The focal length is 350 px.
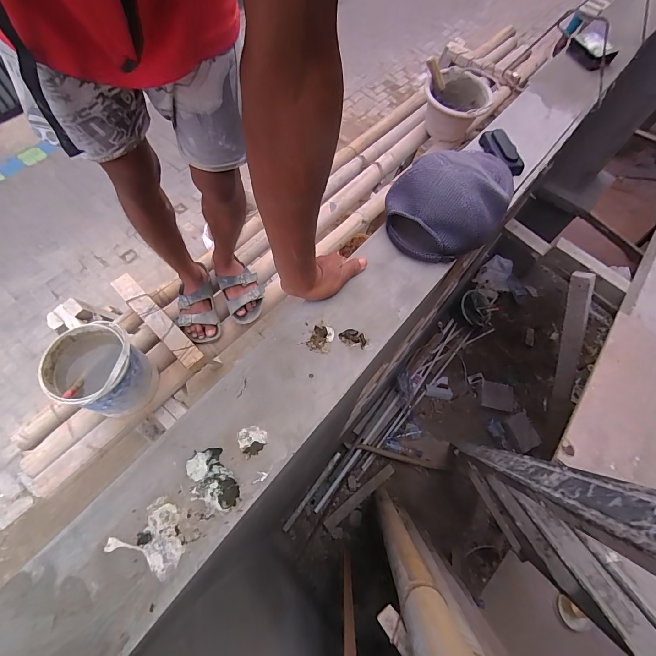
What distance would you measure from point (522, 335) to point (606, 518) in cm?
198.4

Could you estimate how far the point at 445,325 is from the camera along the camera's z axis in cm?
218.6

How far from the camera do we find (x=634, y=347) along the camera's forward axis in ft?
2.681

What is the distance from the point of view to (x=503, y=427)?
1922 millimetres

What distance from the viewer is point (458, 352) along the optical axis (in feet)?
6.996

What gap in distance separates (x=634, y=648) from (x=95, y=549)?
3.467 feet

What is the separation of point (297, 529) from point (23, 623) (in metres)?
1.589

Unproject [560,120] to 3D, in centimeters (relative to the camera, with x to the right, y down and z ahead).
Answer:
(47.5, -42.4, 71.1)

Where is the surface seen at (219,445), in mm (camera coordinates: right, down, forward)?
(-126, 136, 403)

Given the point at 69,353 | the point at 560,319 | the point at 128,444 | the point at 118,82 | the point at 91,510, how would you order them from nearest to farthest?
the point at 91,510 < the point at 118,82 < the point at 69,353 < the point at 128,444 < the point at 560,319

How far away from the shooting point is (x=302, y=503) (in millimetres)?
1792

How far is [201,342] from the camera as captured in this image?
3.173 ft

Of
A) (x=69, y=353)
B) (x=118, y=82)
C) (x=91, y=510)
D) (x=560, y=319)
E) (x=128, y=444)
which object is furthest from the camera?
(x=560, y=319)

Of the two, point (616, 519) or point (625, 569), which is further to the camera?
point (625, 569)

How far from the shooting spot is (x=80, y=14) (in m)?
0.417

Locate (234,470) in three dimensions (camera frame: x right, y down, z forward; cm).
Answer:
(-10.5, 16.0, 39.0)

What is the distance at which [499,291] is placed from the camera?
227.6 cm

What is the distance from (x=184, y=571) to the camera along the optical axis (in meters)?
0.345

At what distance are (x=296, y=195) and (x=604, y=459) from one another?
80.5cm

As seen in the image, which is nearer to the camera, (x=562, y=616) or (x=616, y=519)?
(x=616, y=519)

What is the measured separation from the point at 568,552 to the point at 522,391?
1343mm

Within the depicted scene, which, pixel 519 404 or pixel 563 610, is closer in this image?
pixel 563 610

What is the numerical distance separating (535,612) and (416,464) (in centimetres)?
88.5
